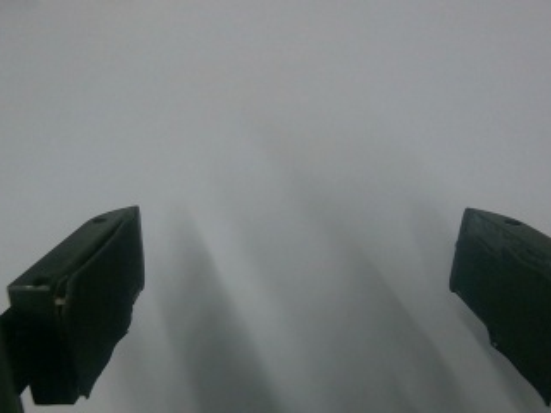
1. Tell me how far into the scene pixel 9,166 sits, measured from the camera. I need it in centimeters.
Seen from the camera, pixel 9,166 lies at a depth of 15.0 centimeters.
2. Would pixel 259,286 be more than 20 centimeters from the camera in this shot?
no
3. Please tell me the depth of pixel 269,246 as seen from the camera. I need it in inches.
Seen from the camera, pixel 269,246 lies at a depth of 5.1 inches.
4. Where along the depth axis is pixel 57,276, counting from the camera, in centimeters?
The distance from the camera to pixel 57,276 is 6.0 centimeters.
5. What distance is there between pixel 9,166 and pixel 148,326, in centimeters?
distance from pixel 9,166 to pixel 148,326 is roughly 9.5 centimeters
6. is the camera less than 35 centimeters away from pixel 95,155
yes
